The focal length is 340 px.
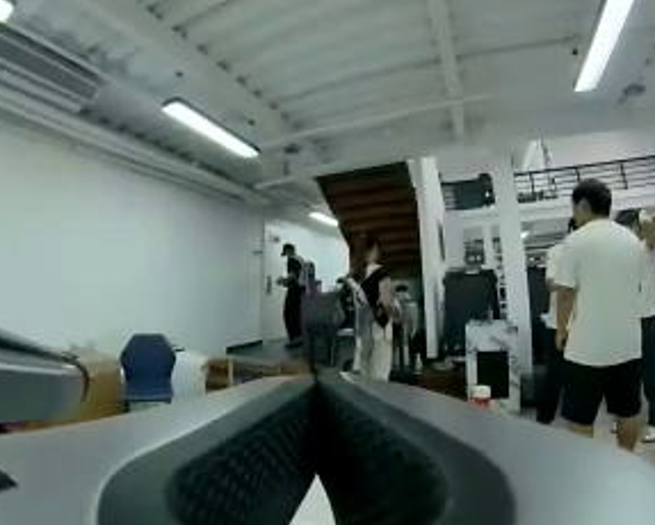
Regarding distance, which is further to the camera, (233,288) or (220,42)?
(233,288)

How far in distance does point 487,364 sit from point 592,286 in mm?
1487

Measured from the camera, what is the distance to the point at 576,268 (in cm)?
153.2

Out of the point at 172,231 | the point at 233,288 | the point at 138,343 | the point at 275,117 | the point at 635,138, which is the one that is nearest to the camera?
the point at 138,343

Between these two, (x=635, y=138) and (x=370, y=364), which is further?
(x=635, y=138)

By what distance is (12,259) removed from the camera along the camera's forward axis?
7.295ft

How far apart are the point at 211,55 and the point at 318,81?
0.883 metres

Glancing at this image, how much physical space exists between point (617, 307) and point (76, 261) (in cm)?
392.2

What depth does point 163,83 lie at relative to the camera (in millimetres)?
2356

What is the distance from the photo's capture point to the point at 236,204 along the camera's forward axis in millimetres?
4814

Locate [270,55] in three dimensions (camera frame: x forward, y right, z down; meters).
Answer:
(2.183, -0.415, -1.478)

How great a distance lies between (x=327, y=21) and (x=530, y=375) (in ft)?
11.071

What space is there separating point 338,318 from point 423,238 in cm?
160.4

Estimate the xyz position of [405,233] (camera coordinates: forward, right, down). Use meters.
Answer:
(4.779, 1.091, -0.385)

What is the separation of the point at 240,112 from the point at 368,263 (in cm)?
170.0

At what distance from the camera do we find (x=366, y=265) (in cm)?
299.3

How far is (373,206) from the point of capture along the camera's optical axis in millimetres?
4688

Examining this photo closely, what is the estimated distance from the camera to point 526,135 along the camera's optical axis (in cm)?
313.0

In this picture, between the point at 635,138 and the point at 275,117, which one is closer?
the point at 275,117

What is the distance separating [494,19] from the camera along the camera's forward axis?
178.4 centimetres

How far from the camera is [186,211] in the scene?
3962 mm

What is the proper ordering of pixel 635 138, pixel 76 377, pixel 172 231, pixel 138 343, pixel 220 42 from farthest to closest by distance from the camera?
1. pixel 635 138
2. pixel 172 231
3. pixel 138 343
4. pixel 220 42
5. pixel 76 377

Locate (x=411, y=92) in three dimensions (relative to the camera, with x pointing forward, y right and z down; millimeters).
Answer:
(2736, 754, -1471)
